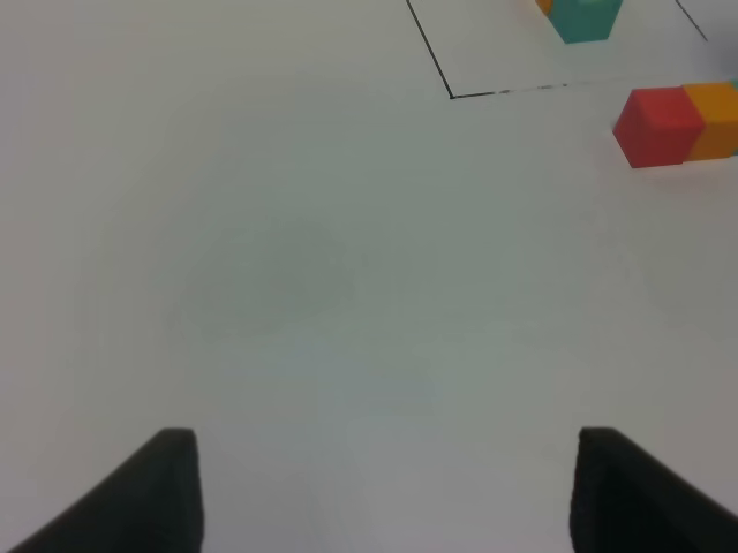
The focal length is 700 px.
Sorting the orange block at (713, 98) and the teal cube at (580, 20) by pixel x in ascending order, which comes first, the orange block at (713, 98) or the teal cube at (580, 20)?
The teal cube.

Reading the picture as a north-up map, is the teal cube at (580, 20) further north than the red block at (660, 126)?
Yes.

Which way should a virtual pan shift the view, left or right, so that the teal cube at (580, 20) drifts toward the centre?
Right.

